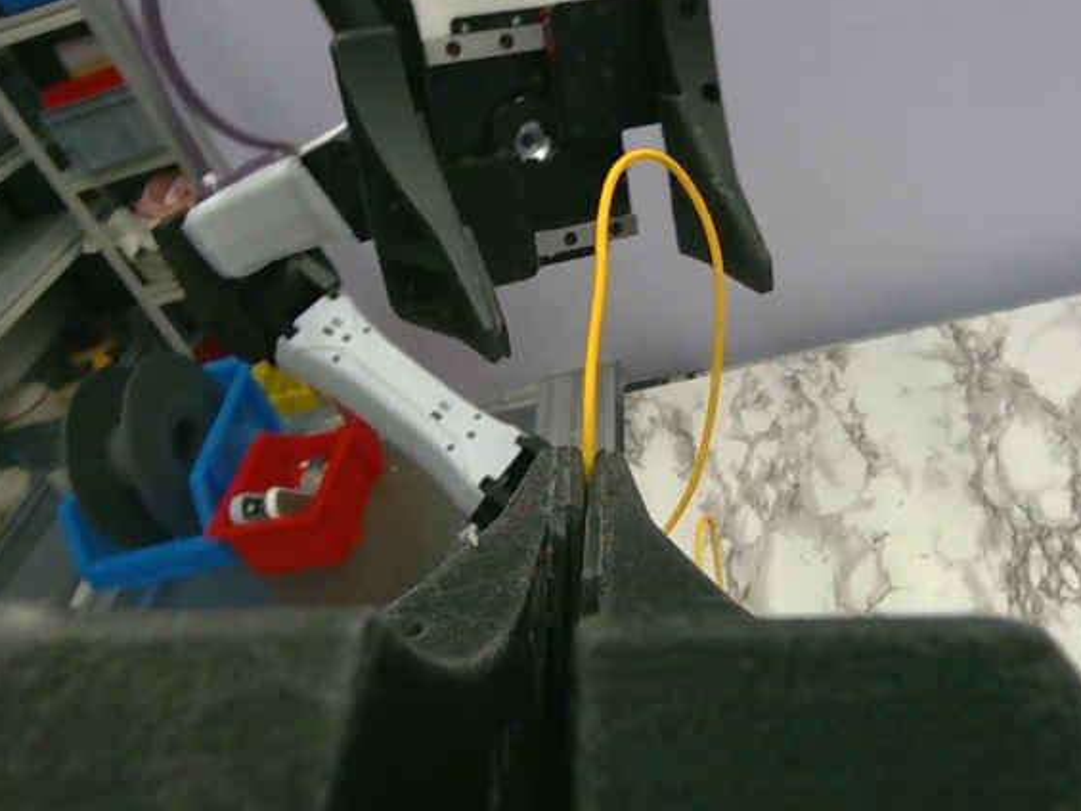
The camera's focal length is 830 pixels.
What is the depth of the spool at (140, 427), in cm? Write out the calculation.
Physical span ~ 18.6 cm
Endpoints: (121, 545), (152, 356)
Span in the image = sqrt((152 - 121)**2 + (545 - 356)**2) = 192 px
Depth = focal length * physical span / span in the image = 830 * 18.6 / 192 = 80.4 cm
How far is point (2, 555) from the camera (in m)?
1.933
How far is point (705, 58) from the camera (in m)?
0.310
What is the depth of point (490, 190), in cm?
31.3
